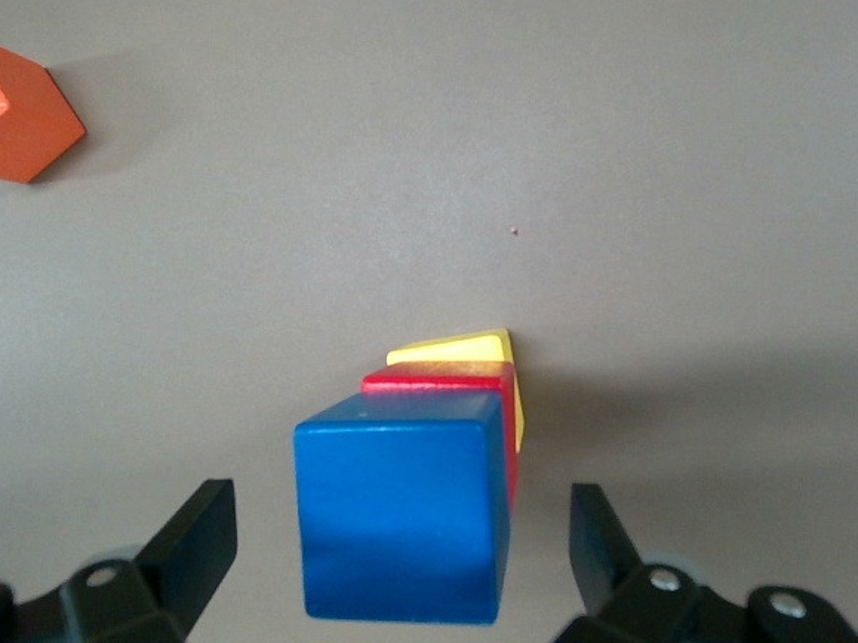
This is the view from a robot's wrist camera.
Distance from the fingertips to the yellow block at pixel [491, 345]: 0.109 m.
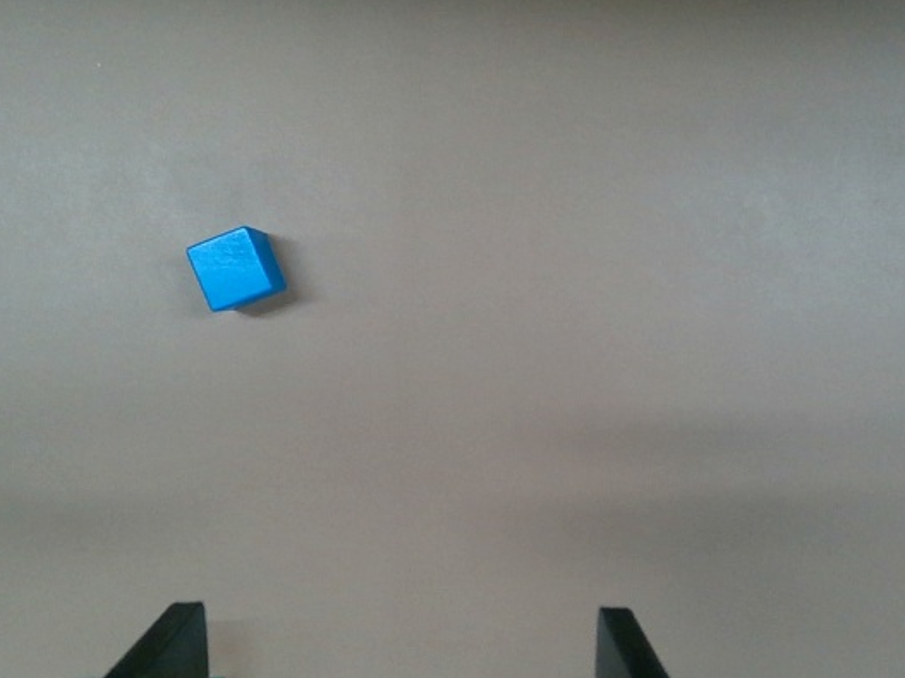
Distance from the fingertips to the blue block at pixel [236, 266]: 0.371 m.
